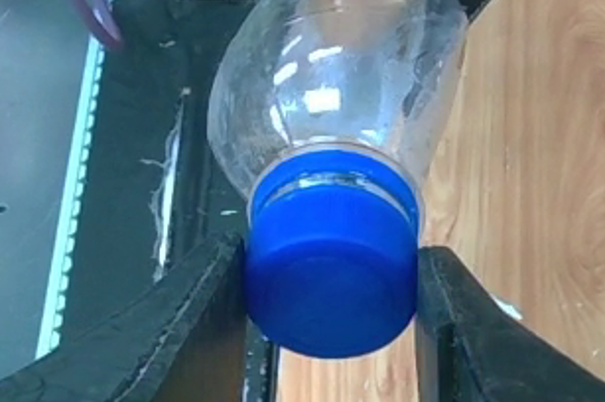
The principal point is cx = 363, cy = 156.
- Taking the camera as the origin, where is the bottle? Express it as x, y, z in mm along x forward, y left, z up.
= (161, 6, 14)
